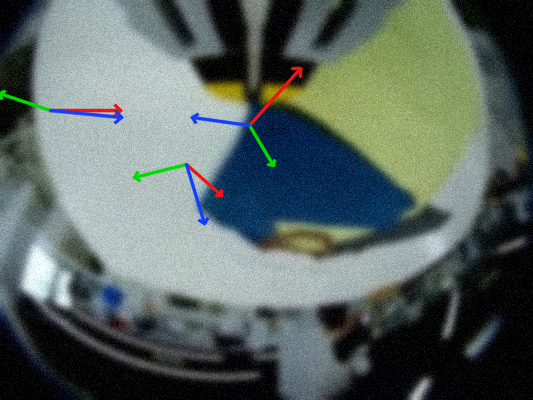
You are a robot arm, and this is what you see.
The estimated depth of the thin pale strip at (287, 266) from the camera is thirty-six centimetres.
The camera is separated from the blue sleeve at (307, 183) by eighteen centimetres.
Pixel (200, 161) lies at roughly seventeen centimetres from the camera.
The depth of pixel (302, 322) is two hundred three centimetres.
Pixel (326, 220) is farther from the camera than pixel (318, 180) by five centimetres.
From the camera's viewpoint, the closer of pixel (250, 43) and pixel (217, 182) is pixel (250, 43).
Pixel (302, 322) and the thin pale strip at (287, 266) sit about two hundred sixty-one centimetres from each other.
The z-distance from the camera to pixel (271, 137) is fourteen centimetres.
